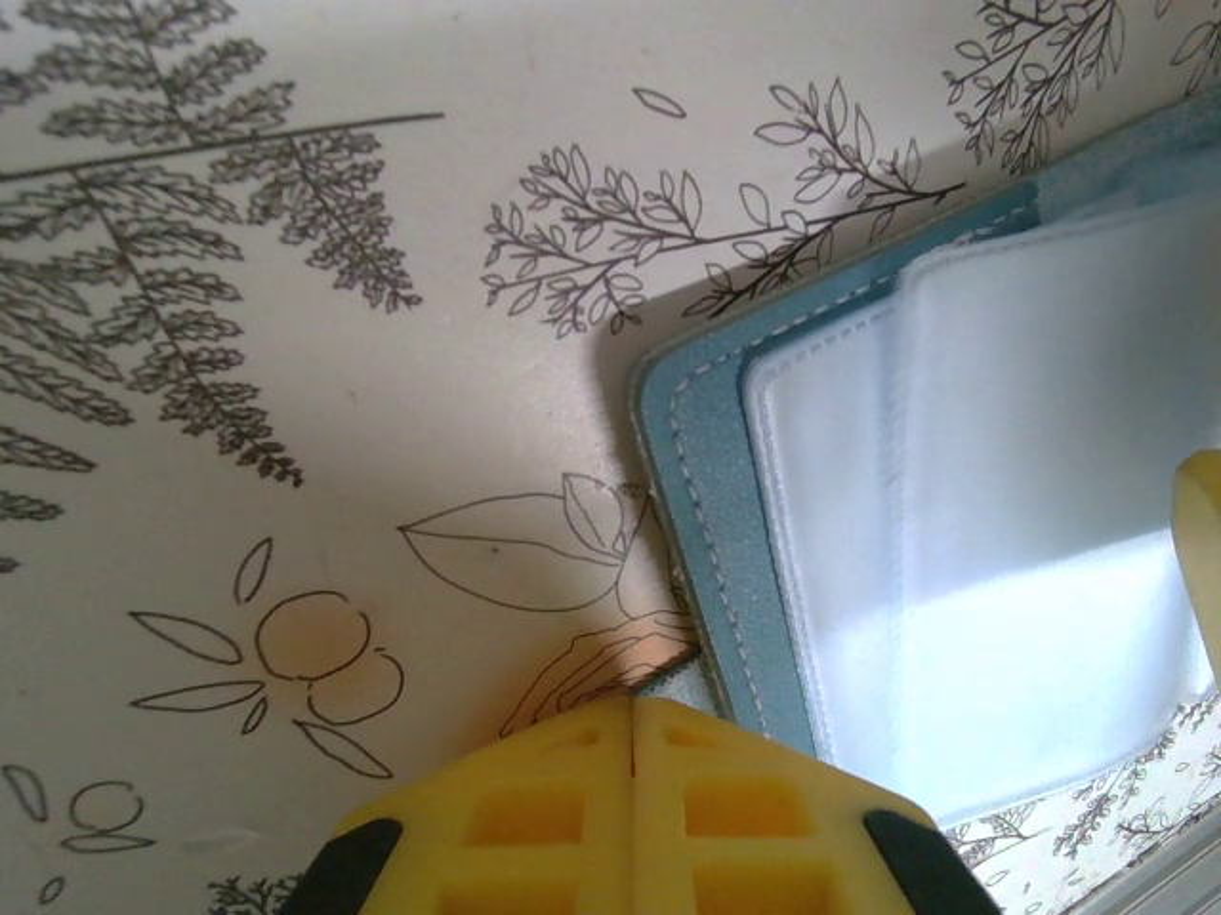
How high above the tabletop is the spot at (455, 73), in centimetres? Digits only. 0.0
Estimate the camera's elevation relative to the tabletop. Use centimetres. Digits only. 7.0
